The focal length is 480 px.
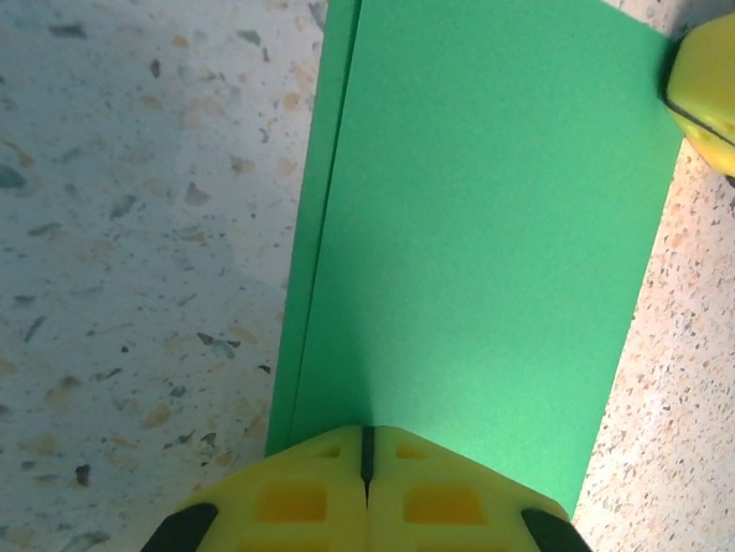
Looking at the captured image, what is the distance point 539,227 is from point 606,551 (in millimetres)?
138

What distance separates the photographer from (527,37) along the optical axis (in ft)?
0.277

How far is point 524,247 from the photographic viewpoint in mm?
100

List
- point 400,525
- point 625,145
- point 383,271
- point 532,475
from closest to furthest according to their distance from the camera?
point 400,525
point 383,271
point 625,145
point 532,475

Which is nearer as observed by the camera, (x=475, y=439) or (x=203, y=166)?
(x=203, y=166)

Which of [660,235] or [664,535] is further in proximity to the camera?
[664,535]

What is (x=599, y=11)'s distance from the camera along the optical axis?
9.2 cm

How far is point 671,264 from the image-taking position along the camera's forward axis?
0.134 meters

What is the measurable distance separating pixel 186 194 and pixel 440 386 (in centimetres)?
6.3

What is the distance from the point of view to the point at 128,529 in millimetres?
74

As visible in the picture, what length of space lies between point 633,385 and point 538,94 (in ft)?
0.322

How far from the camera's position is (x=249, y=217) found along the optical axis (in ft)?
0.227

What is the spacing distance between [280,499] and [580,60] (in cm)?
9.4

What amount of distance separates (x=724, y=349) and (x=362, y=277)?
158 mm

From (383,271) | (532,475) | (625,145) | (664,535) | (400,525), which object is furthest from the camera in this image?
(664,535)

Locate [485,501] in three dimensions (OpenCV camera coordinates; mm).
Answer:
(16, 30, 64)

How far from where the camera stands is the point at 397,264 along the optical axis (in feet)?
0.278

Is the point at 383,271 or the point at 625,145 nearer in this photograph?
the point at 383,271

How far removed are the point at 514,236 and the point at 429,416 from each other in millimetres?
41

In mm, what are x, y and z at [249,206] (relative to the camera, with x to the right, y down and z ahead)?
(-17, -10, 69)

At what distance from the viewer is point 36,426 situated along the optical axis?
0.063 m

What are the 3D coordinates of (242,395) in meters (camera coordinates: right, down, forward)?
(-0.020, 0.019, 0.077)

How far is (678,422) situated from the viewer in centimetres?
17.0
